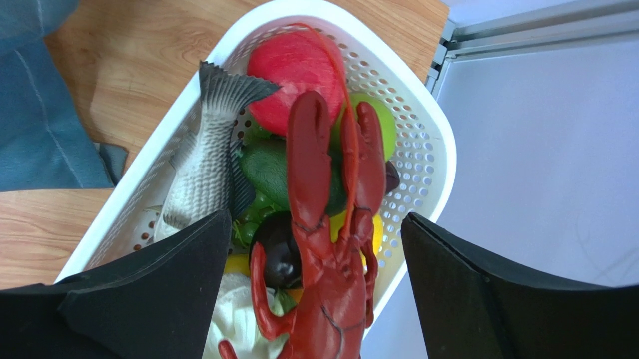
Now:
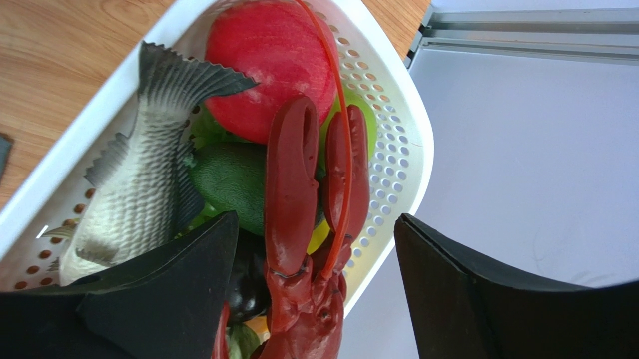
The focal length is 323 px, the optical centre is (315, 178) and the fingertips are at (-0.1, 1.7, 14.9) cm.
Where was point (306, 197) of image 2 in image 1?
[318, 166]
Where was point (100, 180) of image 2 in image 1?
[178, 164]
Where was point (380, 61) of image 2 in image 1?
[385, 66]
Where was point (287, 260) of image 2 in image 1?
[307, 215]
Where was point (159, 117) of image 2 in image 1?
[215, 118]
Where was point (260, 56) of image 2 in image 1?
[282, 67]
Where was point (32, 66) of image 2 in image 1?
[141, 100]
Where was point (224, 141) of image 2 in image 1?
[266, 139]
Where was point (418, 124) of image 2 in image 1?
[433, 118]
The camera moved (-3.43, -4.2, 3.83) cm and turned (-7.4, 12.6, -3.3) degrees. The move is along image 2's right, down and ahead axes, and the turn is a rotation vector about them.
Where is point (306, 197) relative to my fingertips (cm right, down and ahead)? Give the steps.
Match in image 1: (318, 166)
Lens distortion: small
Corrected for the turn = (318, 166) rotated by (7.4, -12.6, 3.3) degrees = (247, 121)
Parallax in y = 121 − 197 = -76 px
Pixels from centre = 121 − 178 = -57 px
Depth = (focal length × move down − pixels from centre × move ahead) / parallax = (323 × (-4.2) − (-57) × 3.83) / (-76) = (-1356.6 − (-218.31)) / (-76) = -1138.29 / (-76) = 15.0 cm
Right of the camera = (x − centre x) × depth / focal length = (306 − 315) × 15.0 / 323 = -0.4 cm
Down from the camera = (y − centre y) × depth / focal length = (197 − 178) × 15.0 / 323 = 0.9 cm
From the fingertips = (right, down, depth) − fingertips = (-0.4, 0.9, 15.0) − (-0.1, 1.7, 14.9) = (-0.3, -0.8, 0.1) cm
Between the fingers? maybe
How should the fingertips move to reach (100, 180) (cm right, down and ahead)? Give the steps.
Match in image 1: (178, 164)
Lens distortion: small
Corrected for the turn = (178, 164) rotated by (7.4, -12.6, 3.3) degrees = (83, 105)
Parallax in y = 105 − 180 = -75 px
Pixels from centre = 105 − 178 = -73 px
Depth = (focal length × move down − pixels from centre × move ahead) / parallax = (323 × (-4.2) − (-73) × 3.83) / (-75) = (-1356.6 − (-279.59)) / (-75) = -1077.01 / (-75) = 14.4 cm
Right of the camera = (x − centre x) × depth / focal length = (100 − 315) × 14.4 / 323 = -9.6 cm
Down from the camera = (y − centre y) × depth / focal length = (180 − 178) × 14.4 / 323 = 0.1 cm
From the fingertips = (right, down, depth) − fingertips = (-9.6, 0.1, 14.4) − (-0.1, 1.7, 14.9) = (-9.5, -1.6, -0.5) cm
Between the fingers? no
